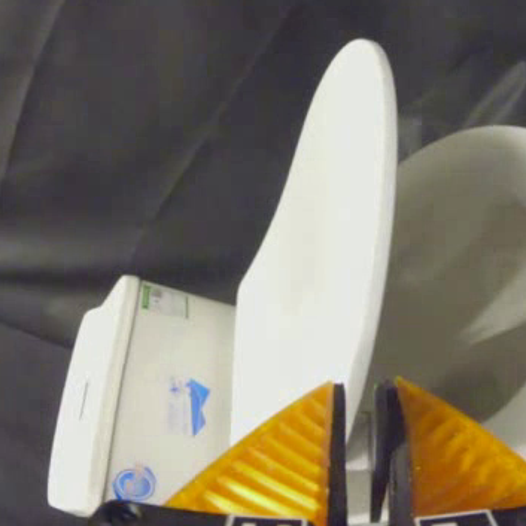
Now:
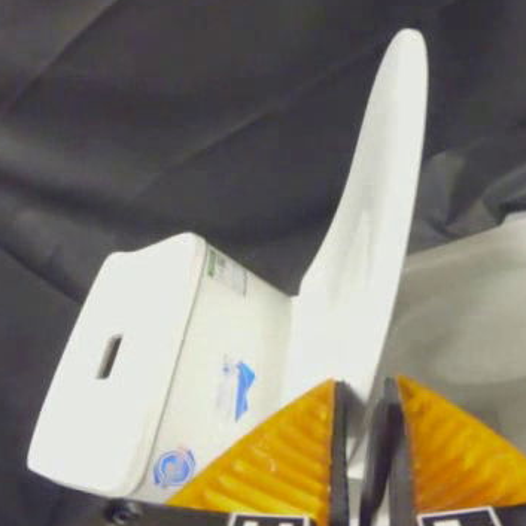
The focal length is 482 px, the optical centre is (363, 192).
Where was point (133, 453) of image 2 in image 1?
[90, 476]
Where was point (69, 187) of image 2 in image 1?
[79, 265]
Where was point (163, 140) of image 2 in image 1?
[131, 198]
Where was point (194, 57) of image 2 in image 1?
[115, 116]
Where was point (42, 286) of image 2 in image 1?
hidden
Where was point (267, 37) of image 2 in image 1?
[165, 75]
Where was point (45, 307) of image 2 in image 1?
hidden
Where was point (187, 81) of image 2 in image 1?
[121, 138]
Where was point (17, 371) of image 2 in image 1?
hidden
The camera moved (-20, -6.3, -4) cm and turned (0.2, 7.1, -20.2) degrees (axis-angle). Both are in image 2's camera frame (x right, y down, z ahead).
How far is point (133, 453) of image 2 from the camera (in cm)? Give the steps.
In image 1: (90, 476)
Lens distortion: too large to triangulate
Depth ≈ 33.0 cm
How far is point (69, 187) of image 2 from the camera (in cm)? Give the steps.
In image 1: (79, 265)
Lens distortion: too large to triangulate
Depth ≈ 113.6 cm
